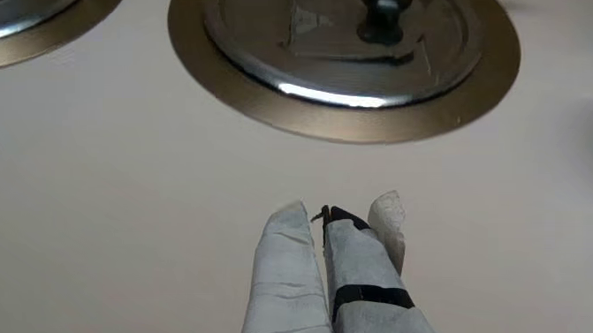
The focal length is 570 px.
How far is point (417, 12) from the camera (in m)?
0.482
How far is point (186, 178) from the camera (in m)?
0.373
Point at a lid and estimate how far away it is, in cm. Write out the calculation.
Position in the image: (321, 24)
Opposite edges: (203, 7), (480, 40)
Size in pixels = sqrt((480 - 203)**2 + (40 - 7)**2) = 279 px
Physical size ~ 22.9 cm
Distance = focal length * physical size / size in pixels = 570 * 22.9 / 279 = 46.8 cm
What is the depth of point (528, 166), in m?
0.391
